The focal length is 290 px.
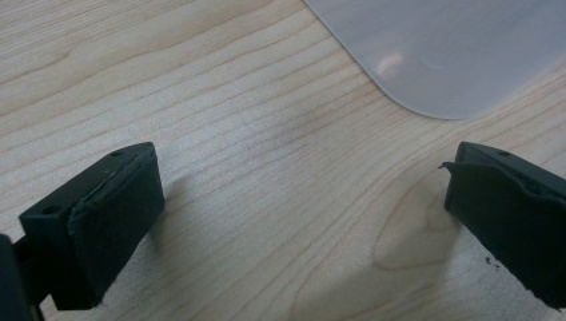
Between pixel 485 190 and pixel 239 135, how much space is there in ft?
0.255

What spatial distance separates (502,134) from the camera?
110 mm

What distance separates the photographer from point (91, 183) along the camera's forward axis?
2.52 inches

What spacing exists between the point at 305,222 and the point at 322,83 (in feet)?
0.183

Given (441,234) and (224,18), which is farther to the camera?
(224,18)

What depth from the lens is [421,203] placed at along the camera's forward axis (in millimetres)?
99

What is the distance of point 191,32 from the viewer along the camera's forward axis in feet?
0.409

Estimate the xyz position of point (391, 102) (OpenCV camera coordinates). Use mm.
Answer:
(43, -23, 114)

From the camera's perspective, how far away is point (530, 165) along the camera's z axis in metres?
0.070

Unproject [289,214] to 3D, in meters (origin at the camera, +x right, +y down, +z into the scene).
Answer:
(0.002, 0.018, 0.098)

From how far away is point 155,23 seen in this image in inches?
4.97

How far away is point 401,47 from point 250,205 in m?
0.092

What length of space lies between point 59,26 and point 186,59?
6.0 centimetres

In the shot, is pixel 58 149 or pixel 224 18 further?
pixel 224 18

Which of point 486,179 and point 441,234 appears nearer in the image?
point 486,179

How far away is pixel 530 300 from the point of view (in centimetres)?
8.9

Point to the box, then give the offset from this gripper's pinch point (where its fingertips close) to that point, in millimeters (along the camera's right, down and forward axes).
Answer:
(453, 54), offset (62, -47, 11)

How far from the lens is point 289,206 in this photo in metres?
0.099
